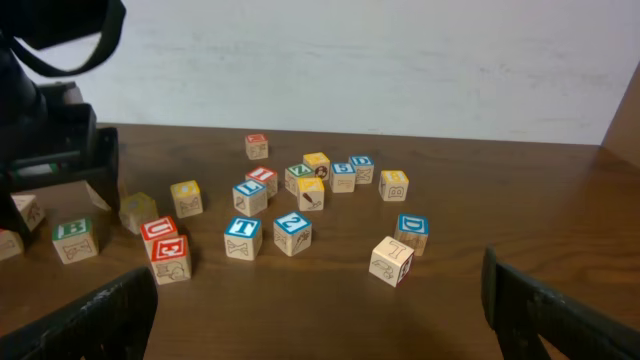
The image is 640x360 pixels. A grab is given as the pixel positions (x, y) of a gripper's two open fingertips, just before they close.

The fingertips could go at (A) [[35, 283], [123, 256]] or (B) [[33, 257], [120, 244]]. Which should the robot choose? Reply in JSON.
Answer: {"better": "B", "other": "misses"}

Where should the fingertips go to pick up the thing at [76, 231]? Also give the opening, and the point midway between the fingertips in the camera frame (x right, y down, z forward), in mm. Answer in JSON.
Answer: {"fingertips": [[34, 275], [112, 223]], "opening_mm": 82, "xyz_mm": [-242, 69, 325]}

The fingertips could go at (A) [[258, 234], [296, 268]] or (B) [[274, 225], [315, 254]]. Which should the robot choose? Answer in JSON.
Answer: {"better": "B", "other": "blocked"}

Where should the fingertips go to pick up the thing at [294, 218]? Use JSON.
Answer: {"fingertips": [[270, 247], [314, 235]]}

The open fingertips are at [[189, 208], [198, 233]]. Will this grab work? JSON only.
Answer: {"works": false, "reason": "finger_hits_object"}

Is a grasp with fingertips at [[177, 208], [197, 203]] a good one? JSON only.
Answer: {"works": false, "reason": "too_narrow"}

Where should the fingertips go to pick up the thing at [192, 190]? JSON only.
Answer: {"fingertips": [[165, 211], [209, 200]]}

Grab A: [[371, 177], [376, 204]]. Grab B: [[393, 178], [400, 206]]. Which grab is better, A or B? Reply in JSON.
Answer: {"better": "B", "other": "slips"}

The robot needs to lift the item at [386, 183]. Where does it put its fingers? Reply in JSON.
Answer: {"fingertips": [[367, 193], [417, 192]]}

